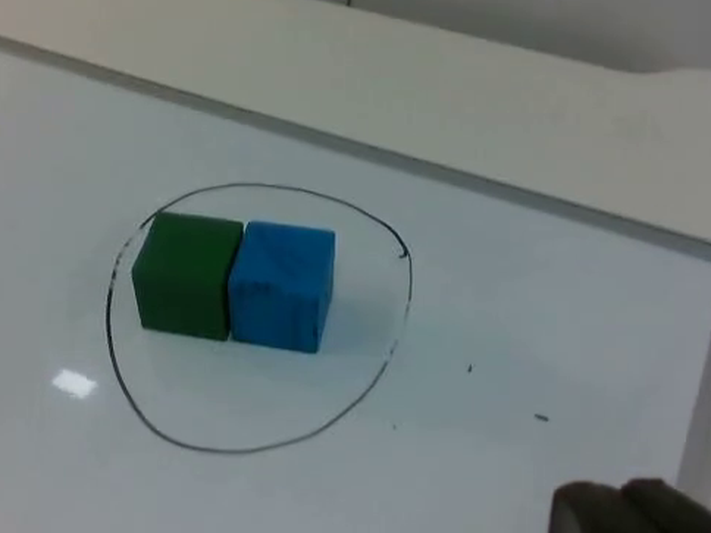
Which side border of the image, right or left, has more space between it and the green cube at (181, 269)?
=> right
If the camera had to dodge the green cube at (181, 269), which way should it dodge, left or right?
=> right
